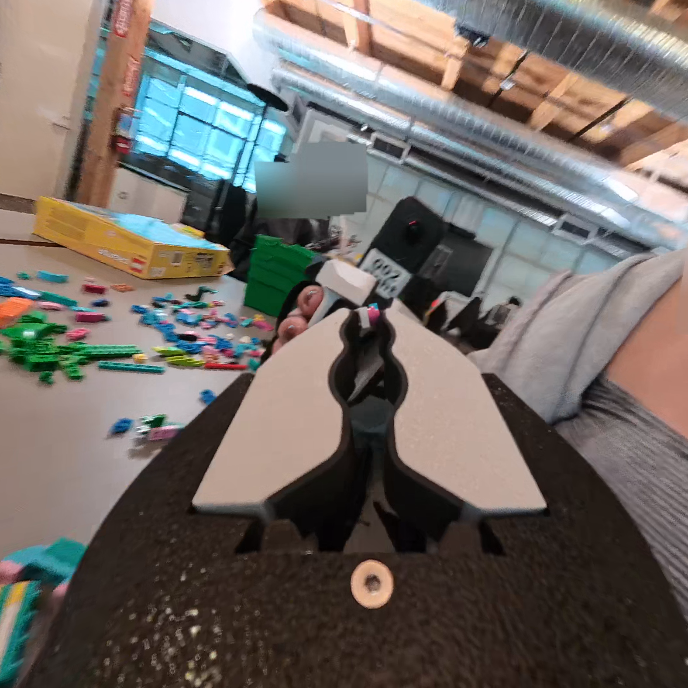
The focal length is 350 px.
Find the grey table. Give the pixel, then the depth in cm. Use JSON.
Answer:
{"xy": [17, 434], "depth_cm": 21.4}

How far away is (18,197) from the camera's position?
4049mm

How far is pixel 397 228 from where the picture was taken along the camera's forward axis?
0.27m

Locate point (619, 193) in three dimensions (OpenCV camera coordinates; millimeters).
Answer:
(3440, -1885, 4112)

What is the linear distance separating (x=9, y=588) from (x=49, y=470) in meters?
0.07

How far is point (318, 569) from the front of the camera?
5.2 cm

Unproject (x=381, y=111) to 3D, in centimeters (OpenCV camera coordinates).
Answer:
(55.1, -326.8, 484.9)

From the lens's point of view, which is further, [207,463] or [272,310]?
[272,310]

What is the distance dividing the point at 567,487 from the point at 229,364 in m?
0.36

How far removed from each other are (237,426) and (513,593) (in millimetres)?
60

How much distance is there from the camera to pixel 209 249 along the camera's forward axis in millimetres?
724

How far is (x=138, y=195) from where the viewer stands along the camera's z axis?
4.13m

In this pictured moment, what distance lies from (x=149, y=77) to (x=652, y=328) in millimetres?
6789

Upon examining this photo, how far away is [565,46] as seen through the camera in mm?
2161

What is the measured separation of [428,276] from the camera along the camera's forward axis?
3.09 meters

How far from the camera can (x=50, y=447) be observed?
21.3 cm

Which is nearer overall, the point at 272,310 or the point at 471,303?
the point at 272,310
